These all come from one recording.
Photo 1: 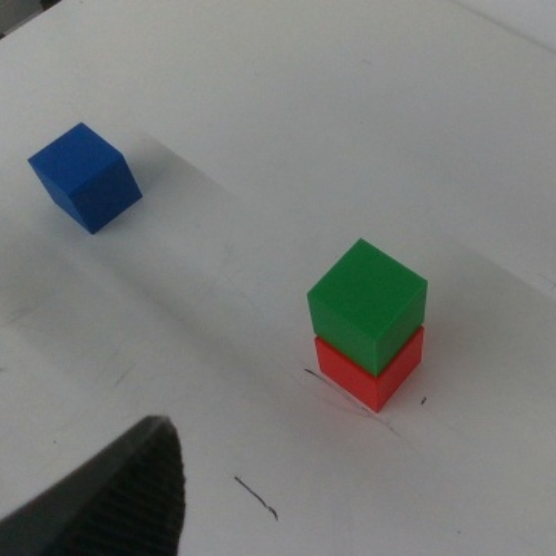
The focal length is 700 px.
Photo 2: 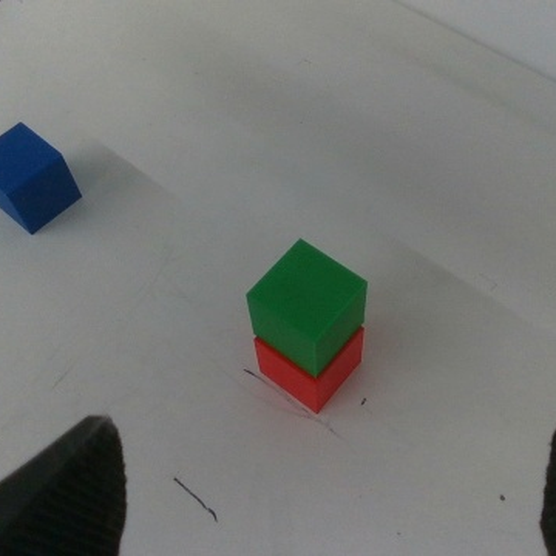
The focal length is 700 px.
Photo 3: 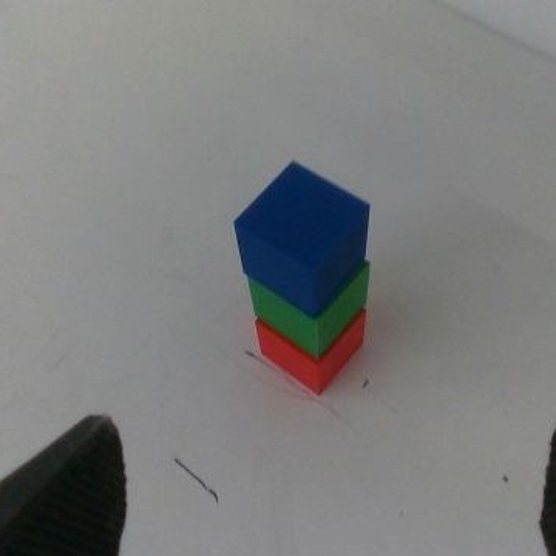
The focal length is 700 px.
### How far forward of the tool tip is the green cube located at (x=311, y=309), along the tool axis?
0.236 meters

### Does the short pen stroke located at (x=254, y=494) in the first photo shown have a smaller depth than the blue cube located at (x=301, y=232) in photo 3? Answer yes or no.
no

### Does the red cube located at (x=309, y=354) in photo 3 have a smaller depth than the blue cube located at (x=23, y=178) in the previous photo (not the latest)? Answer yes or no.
yes

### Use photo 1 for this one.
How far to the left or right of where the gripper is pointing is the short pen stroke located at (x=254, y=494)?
0.074 meters left

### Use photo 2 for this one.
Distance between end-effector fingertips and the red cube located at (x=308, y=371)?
0.306 meters

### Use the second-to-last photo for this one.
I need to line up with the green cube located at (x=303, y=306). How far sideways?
0.006 meters left

